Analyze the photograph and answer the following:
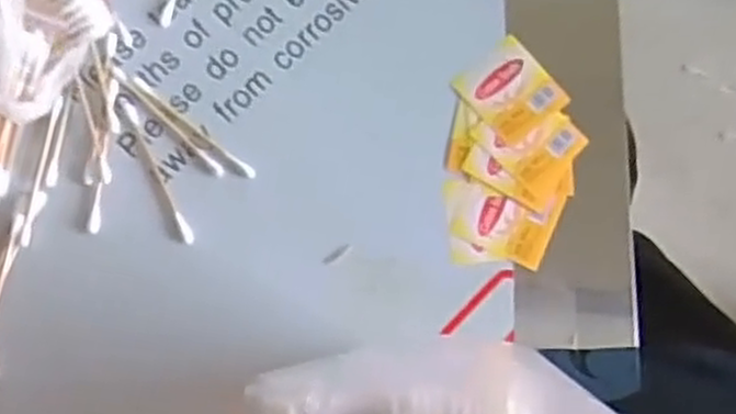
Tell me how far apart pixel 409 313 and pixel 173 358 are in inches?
4.22

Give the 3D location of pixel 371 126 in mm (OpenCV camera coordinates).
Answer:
(2, -38, 411)

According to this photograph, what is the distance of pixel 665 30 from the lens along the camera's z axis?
946mm

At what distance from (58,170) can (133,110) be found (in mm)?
43

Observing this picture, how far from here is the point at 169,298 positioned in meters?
0.388

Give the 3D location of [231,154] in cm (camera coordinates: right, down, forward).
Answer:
(-6.3, -2.4, 40.4)

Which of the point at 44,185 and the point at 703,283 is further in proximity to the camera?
the point at 703,283

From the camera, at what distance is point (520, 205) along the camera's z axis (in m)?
0.403

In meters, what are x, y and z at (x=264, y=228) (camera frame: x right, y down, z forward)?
(-0.047, 0.010, 0.398)

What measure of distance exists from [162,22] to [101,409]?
0.181m

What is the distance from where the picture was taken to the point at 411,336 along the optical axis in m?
0.386

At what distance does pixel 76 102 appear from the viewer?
15.92 inches

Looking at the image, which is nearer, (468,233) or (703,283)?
(468,233)

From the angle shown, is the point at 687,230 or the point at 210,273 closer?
the point at 210,273

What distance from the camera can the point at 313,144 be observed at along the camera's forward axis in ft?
1.340

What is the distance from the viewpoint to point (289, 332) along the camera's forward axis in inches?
15.16

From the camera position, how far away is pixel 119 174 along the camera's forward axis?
0.399m

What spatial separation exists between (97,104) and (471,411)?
0.730ft

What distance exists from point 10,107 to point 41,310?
0.091 meters

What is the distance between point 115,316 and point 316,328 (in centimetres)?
9.0

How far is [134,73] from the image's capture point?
1.345 ft
